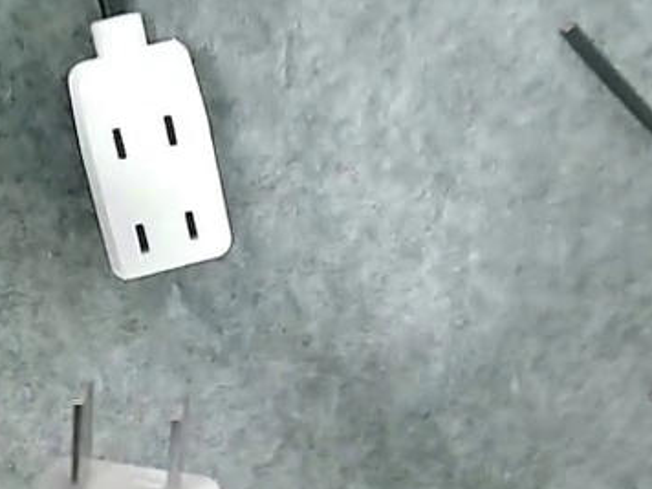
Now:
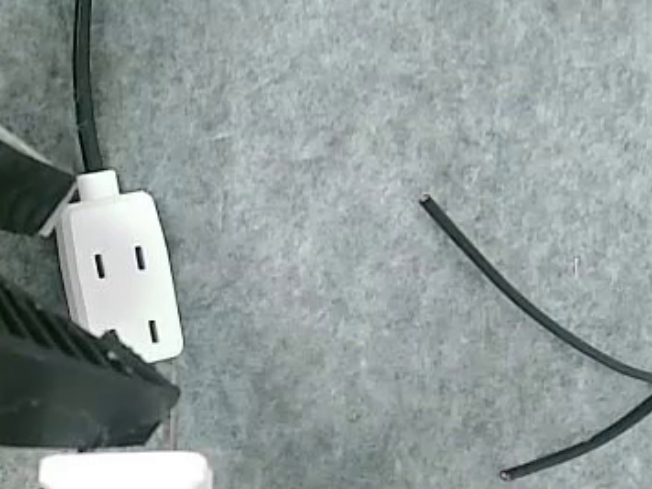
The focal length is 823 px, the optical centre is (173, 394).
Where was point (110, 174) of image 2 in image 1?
[135, 19]
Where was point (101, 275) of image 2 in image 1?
[122, 155]
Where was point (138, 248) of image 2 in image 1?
[168, 118]
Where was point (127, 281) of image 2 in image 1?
[155, 161]
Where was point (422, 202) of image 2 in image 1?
[565, 33]
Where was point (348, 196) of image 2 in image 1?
[461, 28]
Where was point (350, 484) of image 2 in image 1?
[452, 404]
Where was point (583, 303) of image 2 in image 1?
out of view
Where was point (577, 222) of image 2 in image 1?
out of view
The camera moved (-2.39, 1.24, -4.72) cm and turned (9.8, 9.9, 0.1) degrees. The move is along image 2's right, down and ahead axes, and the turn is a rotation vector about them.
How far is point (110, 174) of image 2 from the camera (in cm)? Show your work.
In image 1: (135, 19)
Lens distortion: small
With the camera's turn undone = (135, 19) rotated by (-9.8, -9.9, -0.1) degrees = (-4, 172)
Parallax in x = -4 − 110 = -114 px
Pixels from centre = -4 − 173 = -177 px
Depth = (focal length × move right − pixels from centre × move ahead) ÷ parallax = (823 × (-2.39) − (-177) × (-4.72)) ÷ (-114) = (-1966.97 − 835.44) ÷ (-114) = -2802.41 ÷ (-114) = 24.6 cm
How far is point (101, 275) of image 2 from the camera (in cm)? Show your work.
In image 1: (122, 155)
Lens distortion: small
With the camera's turn undone = (122, 155) rotated by (-9.8, -9.9, -0.1) degrees = (-20, 298)
Parallax in x = -20 − 101 = -121 px
Pixels from centre = -20 − 173 = -193 px
Depth = (focal length × move right − pixels from centre × move ahead) ÷ parallax = (823 × (-2.39) − (-193) × (-4.72)) ÷ (-121) = (-1966.97 − 910.96) ÷ (-121) = -2877.93 ÷ (-121) = 23.8 cm
